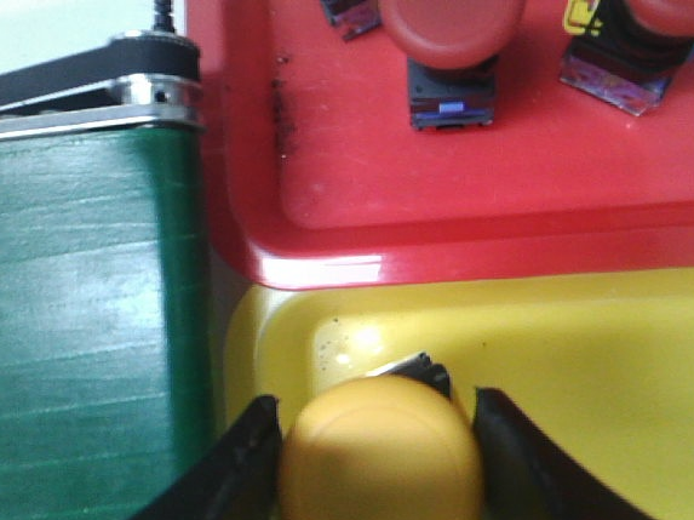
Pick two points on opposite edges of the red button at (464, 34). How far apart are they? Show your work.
True span ≈ 3.2 cm
Edges: (390, 34), (512, 34)
Span in the image = 512 - 390 = 122 px
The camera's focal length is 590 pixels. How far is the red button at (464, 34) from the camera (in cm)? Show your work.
Depth = focal length × true span / span in the image = 590 × 3.2 / 122 = 15.5 cm
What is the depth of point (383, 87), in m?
0.232
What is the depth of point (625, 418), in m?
0.223
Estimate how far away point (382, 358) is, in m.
0.233
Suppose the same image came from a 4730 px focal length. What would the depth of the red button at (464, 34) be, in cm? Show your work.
Depth = focal length × true span / span in the image = 4730 × 3.2 / 122 = 124.1 cm
